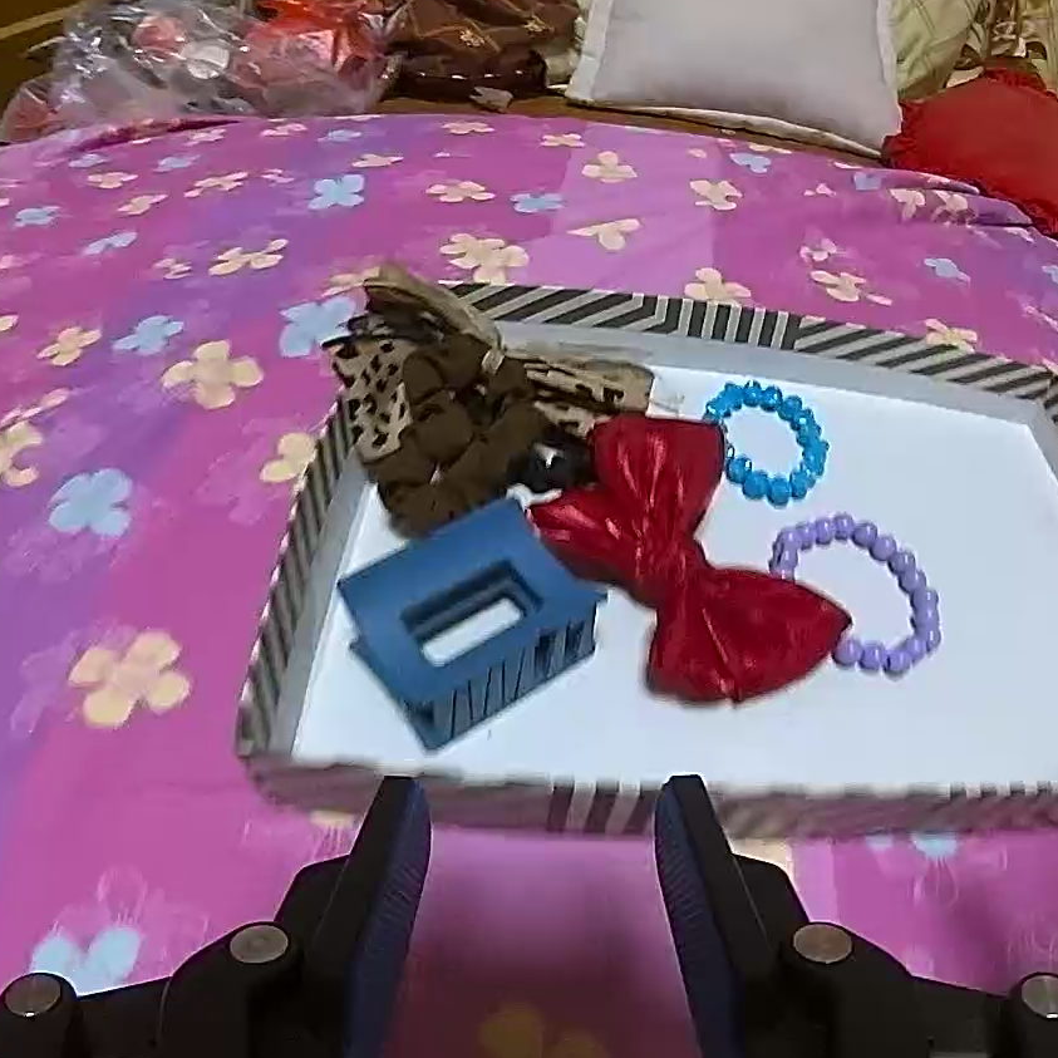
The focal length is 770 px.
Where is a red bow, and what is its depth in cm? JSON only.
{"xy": [678, 560], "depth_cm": 24.3}
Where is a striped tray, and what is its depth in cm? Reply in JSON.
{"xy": [810, 338], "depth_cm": 32.6}
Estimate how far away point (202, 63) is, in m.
0.685
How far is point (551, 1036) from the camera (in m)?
0.172
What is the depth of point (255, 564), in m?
0.262
